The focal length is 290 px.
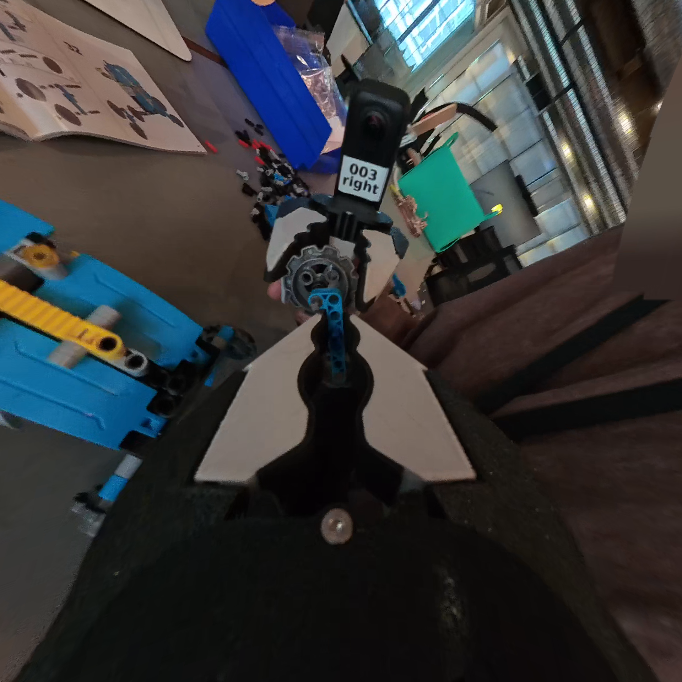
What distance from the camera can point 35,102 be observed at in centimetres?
21.2

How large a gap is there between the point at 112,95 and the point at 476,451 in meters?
0.420

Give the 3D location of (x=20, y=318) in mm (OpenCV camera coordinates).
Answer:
(-102, -7, 91)

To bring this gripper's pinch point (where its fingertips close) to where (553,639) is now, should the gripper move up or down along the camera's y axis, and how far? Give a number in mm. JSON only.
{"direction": "down", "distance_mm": 56}

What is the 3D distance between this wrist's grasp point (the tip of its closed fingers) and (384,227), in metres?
0.117

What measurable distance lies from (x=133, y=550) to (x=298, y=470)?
33 mm

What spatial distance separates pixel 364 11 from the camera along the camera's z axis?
4222mm

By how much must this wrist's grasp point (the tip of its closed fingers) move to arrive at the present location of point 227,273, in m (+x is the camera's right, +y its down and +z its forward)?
(-0.121, -0.057, 0.153)

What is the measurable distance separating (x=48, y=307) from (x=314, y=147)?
0.526m

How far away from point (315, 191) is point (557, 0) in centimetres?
561.0

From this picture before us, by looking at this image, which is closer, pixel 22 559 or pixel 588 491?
pixel 22 559

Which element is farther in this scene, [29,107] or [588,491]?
[29,107]

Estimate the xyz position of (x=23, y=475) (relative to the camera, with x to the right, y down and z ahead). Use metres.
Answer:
(-0.159, 0.068, 0.144)

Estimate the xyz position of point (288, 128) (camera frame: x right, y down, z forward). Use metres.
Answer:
(-0.092, -0.376, 0.507)

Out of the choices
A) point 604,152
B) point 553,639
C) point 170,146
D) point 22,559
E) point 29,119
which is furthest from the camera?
point 604,152

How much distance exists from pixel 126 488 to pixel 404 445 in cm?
6.3

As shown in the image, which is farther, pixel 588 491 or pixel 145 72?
pixel 145 72

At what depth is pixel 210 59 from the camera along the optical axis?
1.522 ft

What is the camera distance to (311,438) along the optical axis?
7.3 cm

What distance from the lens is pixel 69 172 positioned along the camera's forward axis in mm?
221

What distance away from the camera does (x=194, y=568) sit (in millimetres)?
46

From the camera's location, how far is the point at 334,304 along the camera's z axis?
0.134m

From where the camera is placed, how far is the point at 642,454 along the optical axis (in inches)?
6.54

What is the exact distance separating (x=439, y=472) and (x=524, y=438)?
0.654 feet

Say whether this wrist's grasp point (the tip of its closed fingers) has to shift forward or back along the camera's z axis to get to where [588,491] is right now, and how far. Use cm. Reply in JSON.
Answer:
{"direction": "forward", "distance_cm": 2.2}

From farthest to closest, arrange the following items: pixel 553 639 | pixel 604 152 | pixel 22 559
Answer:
pixel 604 152
pixel 22 559
pixel 553 639

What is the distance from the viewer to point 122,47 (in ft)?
1.039
